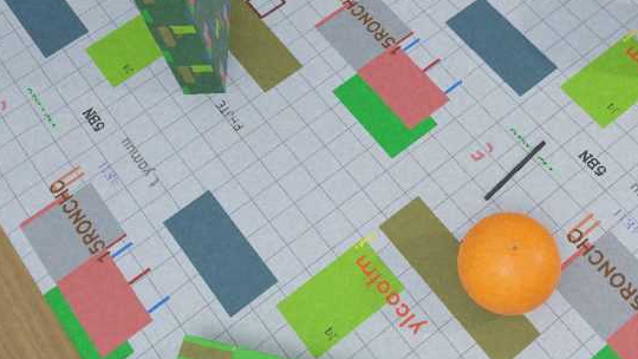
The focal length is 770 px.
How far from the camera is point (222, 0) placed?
72.8cm

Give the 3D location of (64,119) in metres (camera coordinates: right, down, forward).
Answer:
(-0.236, -0.056, 0.736)

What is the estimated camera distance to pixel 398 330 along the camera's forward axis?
2.063 ft

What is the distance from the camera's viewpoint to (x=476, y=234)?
0.588 meters

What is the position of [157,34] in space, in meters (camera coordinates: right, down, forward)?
(-0.132, -0.118, 0.638)

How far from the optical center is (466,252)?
59.0 cm

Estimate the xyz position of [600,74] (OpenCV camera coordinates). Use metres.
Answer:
(0.260, -0.096, 0.697)

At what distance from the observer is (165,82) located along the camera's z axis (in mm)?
740

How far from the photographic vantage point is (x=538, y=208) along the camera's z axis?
2.149ft

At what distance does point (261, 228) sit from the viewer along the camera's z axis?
67.4cm

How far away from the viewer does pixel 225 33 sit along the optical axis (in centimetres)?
73.4

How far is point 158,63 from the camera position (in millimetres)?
749
